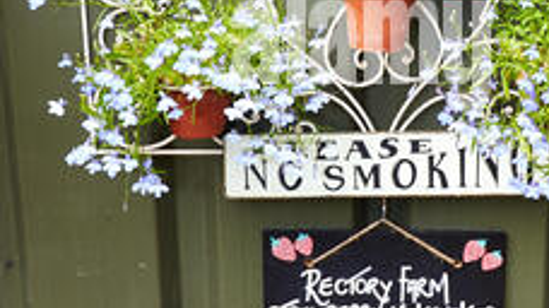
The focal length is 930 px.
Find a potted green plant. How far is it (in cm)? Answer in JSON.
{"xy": [186, 73], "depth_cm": 91.5}
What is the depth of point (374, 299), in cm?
109.2
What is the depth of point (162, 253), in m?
1.087
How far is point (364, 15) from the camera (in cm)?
94.7
